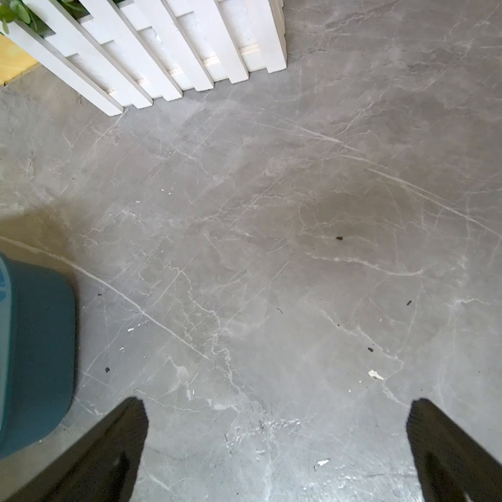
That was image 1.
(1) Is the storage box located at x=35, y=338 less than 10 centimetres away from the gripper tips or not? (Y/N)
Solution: N
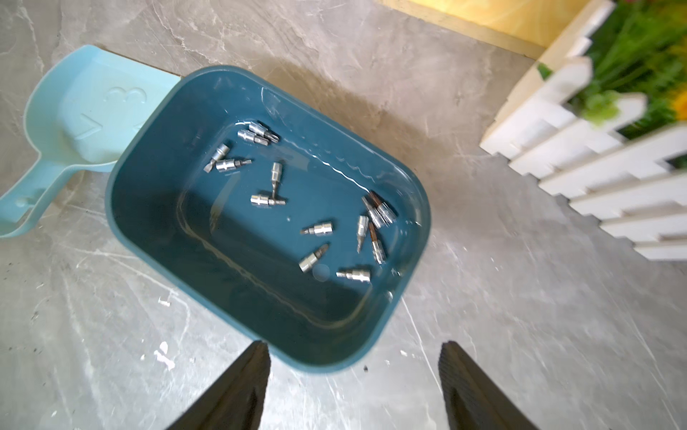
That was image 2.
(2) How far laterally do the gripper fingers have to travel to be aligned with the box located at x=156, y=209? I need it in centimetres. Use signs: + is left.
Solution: +19.5
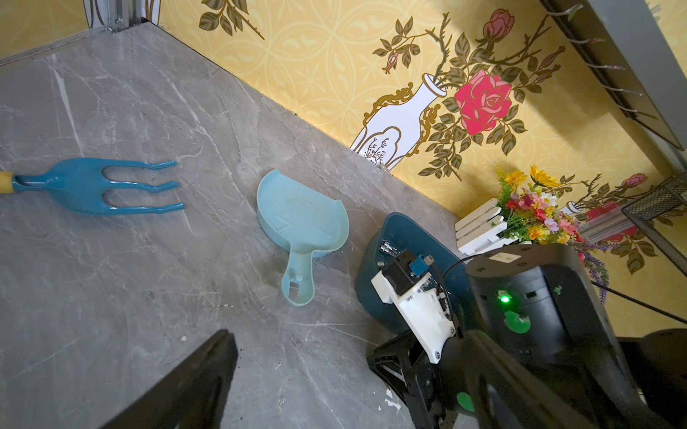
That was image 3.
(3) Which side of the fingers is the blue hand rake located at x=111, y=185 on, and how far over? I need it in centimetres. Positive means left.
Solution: +24.1
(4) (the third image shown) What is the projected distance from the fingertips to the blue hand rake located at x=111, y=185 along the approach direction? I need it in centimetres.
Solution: 16.7
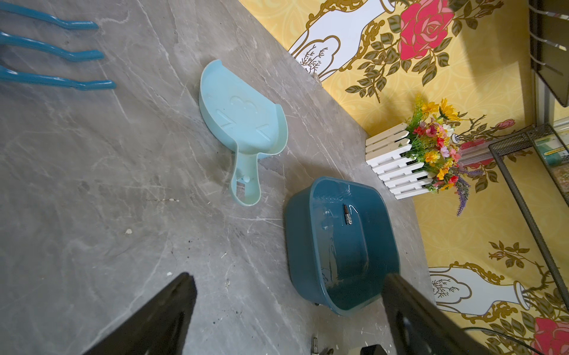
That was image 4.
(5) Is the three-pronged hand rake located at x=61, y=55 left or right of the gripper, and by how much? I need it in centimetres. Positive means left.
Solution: +19.9
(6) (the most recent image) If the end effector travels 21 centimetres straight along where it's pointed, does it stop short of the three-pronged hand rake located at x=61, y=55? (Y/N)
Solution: N
